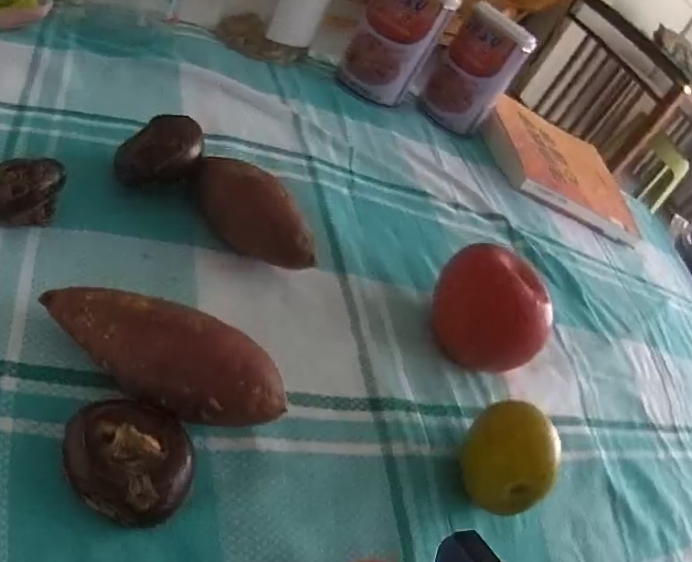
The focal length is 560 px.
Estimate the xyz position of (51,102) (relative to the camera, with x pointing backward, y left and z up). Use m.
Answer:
(-0.289, 0.165, 0.112)

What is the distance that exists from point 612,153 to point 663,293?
164.6cm

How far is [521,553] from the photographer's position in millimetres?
247

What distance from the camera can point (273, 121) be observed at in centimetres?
37.7

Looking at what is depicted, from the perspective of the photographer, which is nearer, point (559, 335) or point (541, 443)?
point (541, 443)

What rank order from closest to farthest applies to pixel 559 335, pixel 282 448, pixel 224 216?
pixel 282 448
pixel 224 216
pixel 559 335

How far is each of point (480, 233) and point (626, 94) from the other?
2012mm

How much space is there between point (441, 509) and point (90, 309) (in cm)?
17.2

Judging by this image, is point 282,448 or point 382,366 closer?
point 282,448

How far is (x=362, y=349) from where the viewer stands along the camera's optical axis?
27.4 cm

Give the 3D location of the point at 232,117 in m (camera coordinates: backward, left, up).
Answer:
(-0.356, 0.069, 0.109)

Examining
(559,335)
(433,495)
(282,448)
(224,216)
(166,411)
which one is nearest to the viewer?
(166,411)

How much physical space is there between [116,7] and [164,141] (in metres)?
0.19

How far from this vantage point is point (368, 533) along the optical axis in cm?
21.1

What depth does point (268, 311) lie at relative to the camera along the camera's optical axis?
0.26m

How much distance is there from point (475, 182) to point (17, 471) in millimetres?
413

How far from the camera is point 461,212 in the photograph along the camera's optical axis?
0.42 meters

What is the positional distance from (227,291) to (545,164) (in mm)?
395

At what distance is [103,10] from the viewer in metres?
0.36

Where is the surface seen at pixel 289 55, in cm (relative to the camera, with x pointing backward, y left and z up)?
(-44.2, 3.8, 18.8)

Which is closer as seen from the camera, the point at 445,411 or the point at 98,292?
the point at 98,292

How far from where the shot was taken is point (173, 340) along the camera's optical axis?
18.5 centimetres

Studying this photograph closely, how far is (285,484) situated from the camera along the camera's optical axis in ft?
0.68
